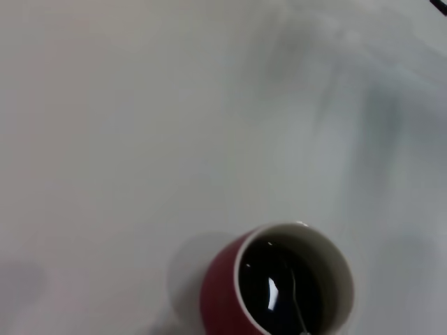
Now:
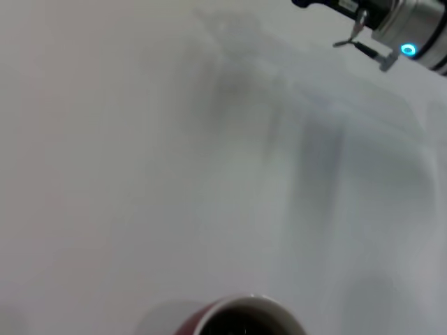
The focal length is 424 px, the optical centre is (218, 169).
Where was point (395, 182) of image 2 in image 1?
[438, 149]
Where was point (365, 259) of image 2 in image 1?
[402, 218]
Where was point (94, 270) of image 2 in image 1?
[142, 198]
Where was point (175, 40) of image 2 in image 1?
out of view
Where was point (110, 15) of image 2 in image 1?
out of view
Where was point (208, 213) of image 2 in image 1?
[251, 158]
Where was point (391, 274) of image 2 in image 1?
[426, 235]
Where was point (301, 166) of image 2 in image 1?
[345, 124]
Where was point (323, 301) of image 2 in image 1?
[357, 251]
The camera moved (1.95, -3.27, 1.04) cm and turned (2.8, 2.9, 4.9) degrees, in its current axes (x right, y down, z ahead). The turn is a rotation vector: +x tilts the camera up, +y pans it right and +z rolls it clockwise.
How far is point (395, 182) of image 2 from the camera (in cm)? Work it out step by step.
Match in image 1: (438, 149)
Lens distortion: small
With the camera's turn undone = (438, 149) rotated by (-2.8, -2.9, -4.9) degrees = (409, 153)
Disparity in y = 153 - 182 = -29 px
Pixels from centre = 153 - 169 = -16 px
Depth = (focal length · move down - pixels from centre · move ahead) / disparity = (424 · (-3.27) - (-16) · 1.04) / (-29) = (-1386.48 - (-16.64)) / (-29) = -1369.84 / (-29) = 47.2 cm
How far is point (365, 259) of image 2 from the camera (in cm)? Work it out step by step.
Match in image 1: (402, 218)
Lens distortion: small
With the camera's turn undone = (402, 218) rotated by (-2.8, -2.9, -4.9) degrees = (382, 223)
Disparity in y = 223 - 259 = -36 px
Pixels from centre = 223 - 169 = 54 px
Depth = (focal length · move down - pixels from centre · move ahead) / disparity = (424 · (-3.27) - 54 · 1.04) / (-36) = (-1386.48 - 56.16) / (-36) = -1442.64 / (-36) = 40.1 cm
